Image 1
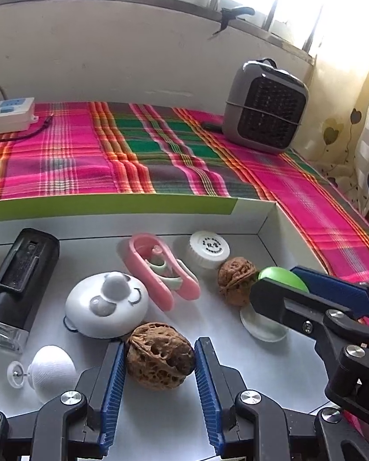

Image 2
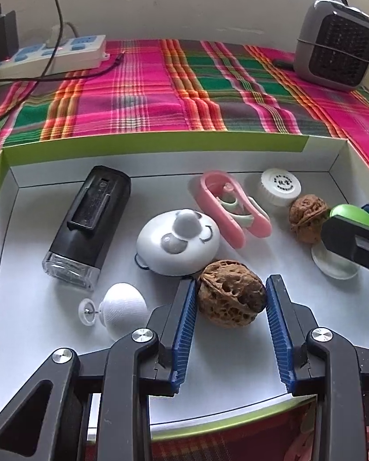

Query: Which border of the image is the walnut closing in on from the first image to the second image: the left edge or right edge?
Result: Right edge.
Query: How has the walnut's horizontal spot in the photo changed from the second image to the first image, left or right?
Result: Left.
